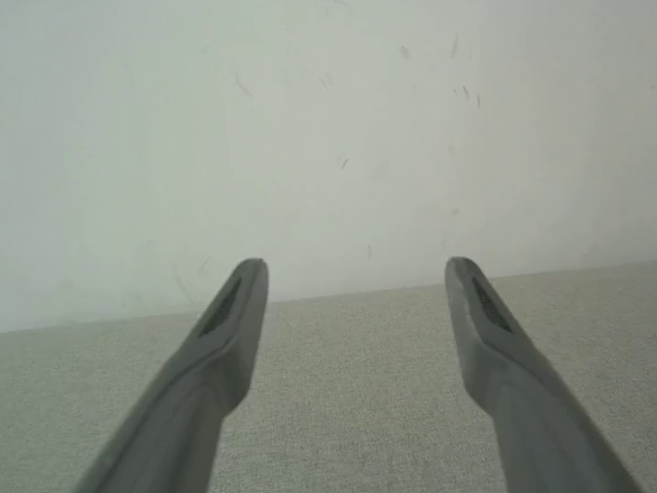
[request] Please tell me the depth of the spot at (367, 216) as seen from the camera. (Unit: cm) Just the number.
[reply] 62.3
[request] What's the camera's distance to the spot at (306, 152), in cm? Just the number.
[reply] 57.9
[request] Which one's nearer, the spot at (239, 248) or the spot at (202, 384)?
[reply] spot at (202, 384)
[request] What's the depth of the spot at (508, 7) in this frame, in cm? Just the number.
[reply] 51.7
[request] I want to know how far the spot at (526, 68) is from the camera. (Unit: cm) Just the number.
[reply] 55.1
